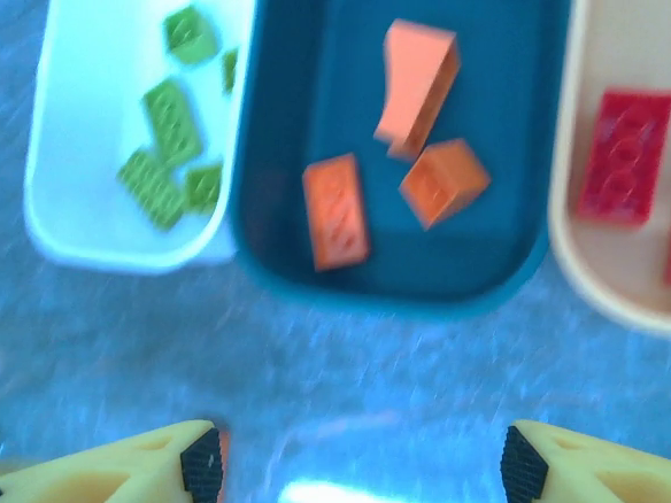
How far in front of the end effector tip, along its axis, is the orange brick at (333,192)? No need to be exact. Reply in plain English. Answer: 204 mm along the approach axis.
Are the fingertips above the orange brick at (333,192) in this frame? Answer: No.
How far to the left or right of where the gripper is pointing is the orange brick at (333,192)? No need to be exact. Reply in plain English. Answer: Estimate: 17 mm left.
